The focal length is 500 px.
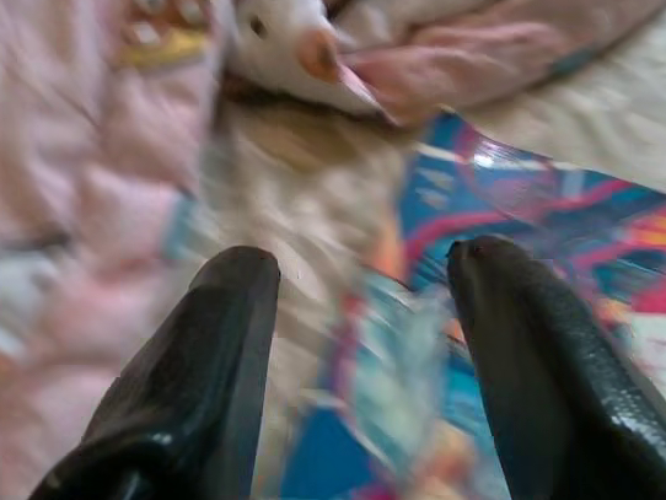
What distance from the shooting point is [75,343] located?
6.41 inches

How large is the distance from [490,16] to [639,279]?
12.8cm

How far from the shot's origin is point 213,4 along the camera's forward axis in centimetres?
19.8

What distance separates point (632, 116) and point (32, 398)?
0.867 feet

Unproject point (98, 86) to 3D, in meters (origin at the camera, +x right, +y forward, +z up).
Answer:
(-0.092, 0.193, 0.064)

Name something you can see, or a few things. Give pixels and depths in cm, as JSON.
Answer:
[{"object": "book", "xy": [602, 252], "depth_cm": 17.9}]

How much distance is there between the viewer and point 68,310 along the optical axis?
0.166 m

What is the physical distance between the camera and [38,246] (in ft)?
0.569

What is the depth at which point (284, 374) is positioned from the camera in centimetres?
16.6

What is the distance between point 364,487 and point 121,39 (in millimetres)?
187

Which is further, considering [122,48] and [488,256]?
[122,48]

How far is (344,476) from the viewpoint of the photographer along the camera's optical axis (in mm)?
148

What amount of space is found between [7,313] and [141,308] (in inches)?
1.63

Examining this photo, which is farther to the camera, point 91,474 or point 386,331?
point 386,331

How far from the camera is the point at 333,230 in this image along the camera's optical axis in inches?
7.52

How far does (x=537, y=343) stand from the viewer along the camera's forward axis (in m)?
0.064

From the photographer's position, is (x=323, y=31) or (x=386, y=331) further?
(x=323, y=31)

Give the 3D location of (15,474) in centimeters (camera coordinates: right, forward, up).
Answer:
(-9.2, 14.8, -6.5)
